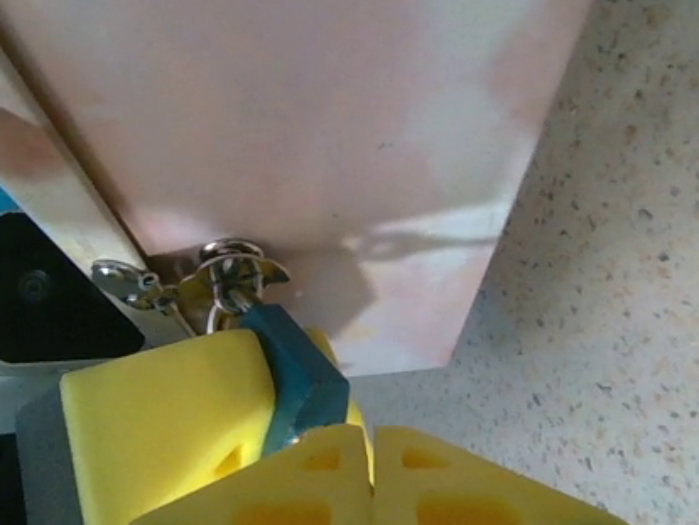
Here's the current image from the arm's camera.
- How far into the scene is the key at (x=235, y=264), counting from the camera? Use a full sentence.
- The camera is separated from the key at (x=235, y=264) by 123 millimetres.
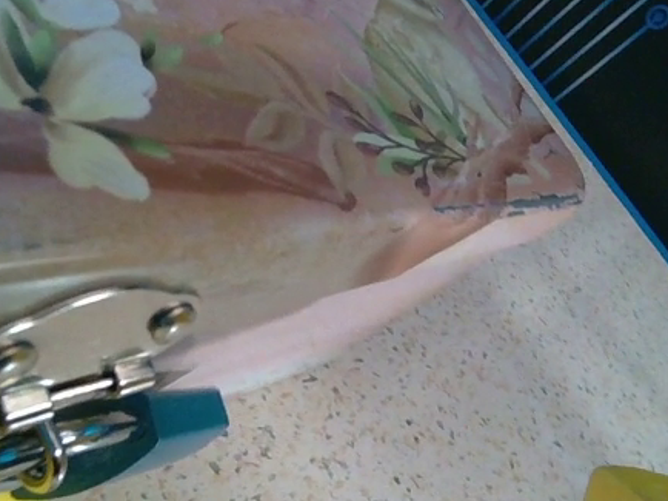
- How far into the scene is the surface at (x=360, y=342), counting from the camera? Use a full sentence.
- The camera is separated from the surface at (x=360, y=342) by 191 millimetres.
